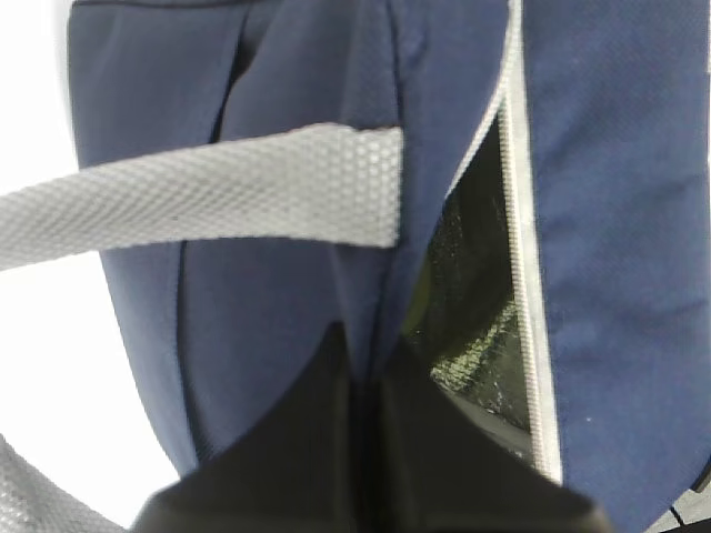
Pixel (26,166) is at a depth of 28 cm.
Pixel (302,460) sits 7 cm from the camera.
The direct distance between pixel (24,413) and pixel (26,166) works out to 13 cm.
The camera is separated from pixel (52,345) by 30 cm.
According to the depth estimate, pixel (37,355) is 30 cm from the camera.
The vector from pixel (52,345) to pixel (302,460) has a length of 28 cm.
